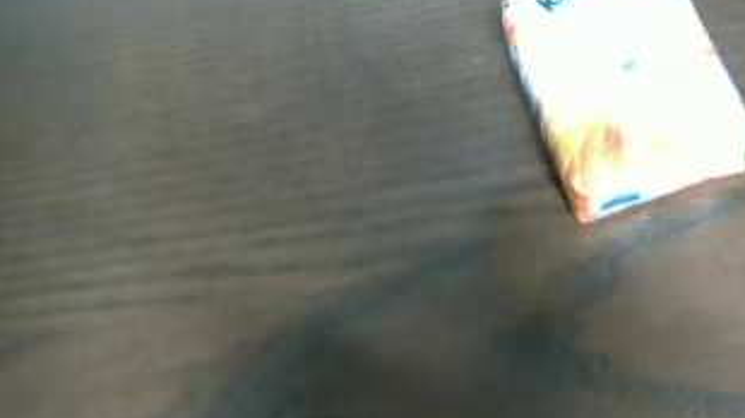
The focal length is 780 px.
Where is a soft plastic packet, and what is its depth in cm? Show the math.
Location: (626, 78)
Edges: (539, 118), (716, 49)
Span in the image = √((716 - 539)² + (118 - 49)²) = 190 px
Actual span ≈ 5.4 cm
Distance from the camera = focal length × actual span / span in the image = 780 × 5.4 / 190 = 22.2 cm
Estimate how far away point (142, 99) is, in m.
0.285
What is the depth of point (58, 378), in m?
0.252
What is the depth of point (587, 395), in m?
0.224
